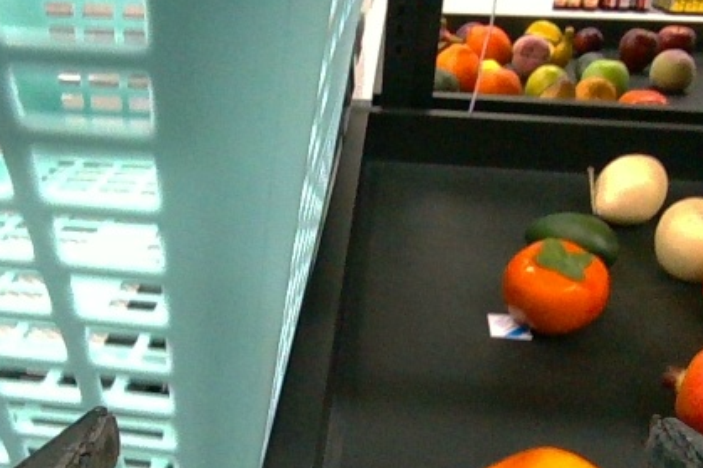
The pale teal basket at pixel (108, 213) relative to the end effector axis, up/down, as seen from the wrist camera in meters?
0.011 m up
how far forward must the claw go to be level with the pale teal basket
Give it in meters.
approx. 0.061 m
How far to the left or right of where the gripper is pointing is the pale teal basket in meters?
0.056 m left
